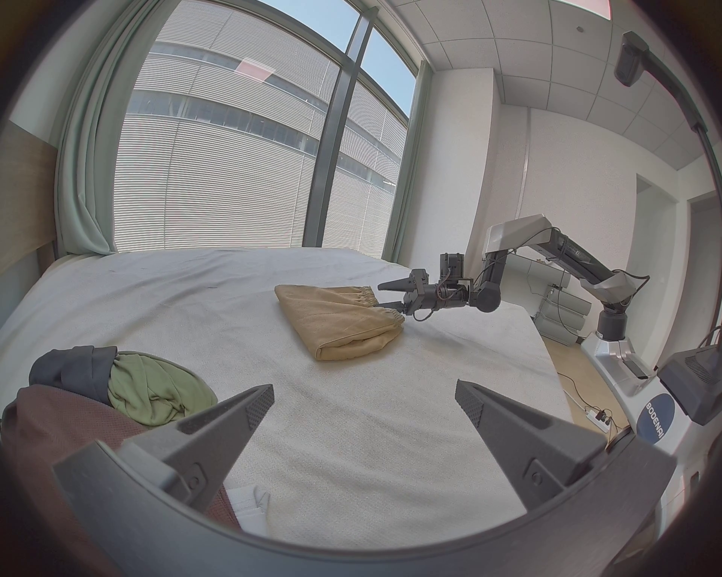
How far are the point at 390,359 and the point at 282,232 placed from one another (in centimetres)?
130.3

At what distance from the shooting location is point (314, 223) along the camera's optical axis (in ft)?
4.753

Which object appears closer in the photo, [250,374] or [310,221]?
[250,374]

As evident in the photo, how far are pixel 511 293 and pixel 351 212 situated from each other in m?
2.279

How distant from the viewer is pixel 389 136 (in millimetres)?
1752

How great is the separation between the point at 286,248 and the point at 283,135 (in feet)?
2.640

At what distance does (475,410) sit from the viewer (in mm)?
62

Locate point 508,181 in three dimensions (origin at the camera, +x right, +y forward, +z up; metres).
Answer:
(1.951, 1.976, 1.423)

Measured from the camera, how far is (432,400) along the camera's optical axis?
0.259 metres

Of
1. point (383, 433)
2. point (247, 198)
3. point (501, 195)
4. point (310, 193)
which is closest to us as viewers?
point (383, 433)

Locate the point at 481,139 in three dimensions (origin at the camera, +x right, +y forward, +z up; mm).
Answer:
(1285, 1535, 1582)

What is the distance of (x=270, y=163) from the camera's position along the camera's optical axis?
42.31 inches

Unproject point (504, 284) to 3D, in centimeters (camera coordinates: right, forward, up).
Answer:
(189.3, 220.8, 5.3)

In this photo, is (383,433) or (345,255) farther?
(345,255)

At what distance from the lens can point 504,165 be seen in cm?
195.4

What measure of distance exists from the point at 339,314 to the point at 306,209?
1326 mm

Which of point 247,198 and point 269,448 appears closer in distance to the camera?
point 269,448

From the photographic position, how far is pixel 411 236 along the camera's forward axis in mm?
2141

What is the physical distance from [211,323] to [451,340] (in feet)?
1.716

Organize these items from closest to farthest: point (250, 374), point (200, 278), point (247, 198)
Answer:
point (250, 374)
point (200, 278)
point (247, 198)

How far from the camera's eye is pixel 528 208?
192.7 cm

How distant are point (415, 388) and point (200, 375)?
314 mm

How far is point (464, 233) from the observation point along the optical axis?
6.044 ft
